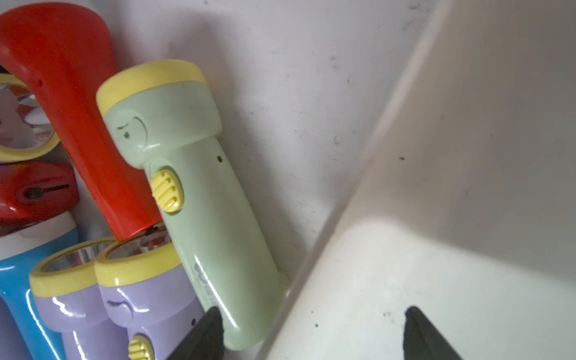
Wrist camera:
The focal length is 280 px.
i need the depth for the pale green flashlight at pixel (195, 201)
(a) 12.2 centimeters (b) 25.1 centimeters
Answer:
a
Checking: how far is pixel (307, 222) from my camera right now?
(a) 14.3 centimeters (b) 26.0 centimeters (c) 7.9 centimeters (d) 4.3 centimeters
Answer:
a
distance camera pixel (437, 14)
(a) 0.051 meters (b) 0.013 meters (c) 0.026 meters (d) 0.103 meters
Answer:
d
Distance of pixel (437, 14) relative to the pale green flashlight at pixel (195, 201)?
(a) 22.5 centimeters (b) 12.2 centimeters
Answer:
b
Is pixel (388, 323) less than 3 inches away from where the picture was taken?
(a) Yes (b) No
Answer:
b
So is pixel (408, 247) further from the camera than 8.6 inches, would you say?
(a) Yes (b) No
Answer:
b
